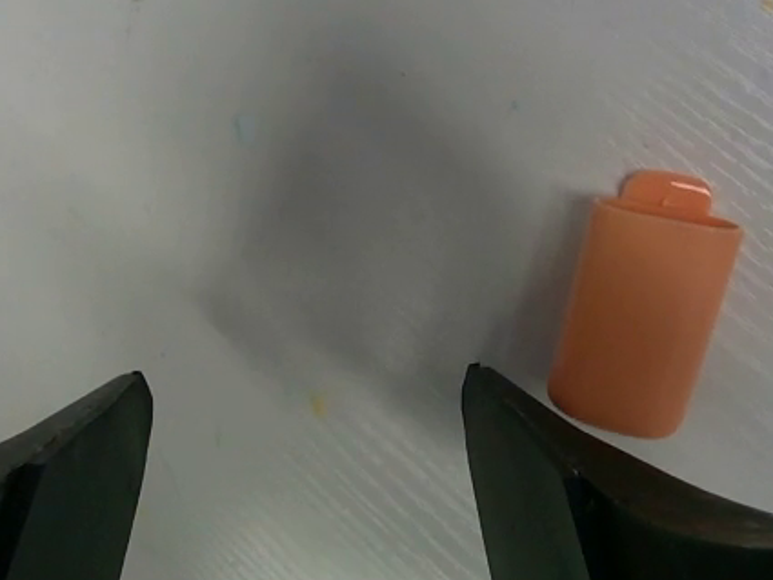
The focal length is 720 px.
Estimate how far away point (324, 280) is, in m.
0.154
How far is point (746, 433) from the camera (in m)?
0.130
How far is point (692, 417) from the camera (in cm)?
13.3
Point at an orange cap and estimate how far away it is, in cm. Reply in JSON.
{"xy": [657, 260], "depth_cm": 11.7}
